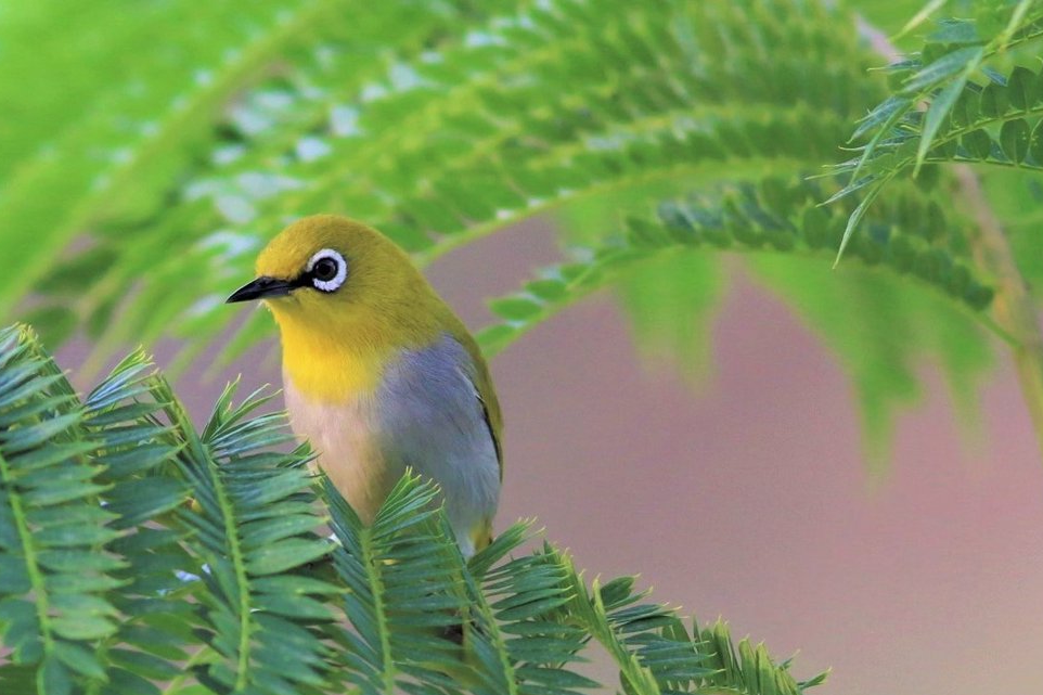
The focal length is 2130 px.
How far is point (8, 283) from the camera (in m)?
0.372
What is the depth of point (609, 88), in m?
0.337
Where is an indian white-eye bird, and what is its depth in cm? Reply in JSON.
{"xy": [380, 371], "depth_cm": 38.3}
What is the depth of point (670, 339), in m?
0.468
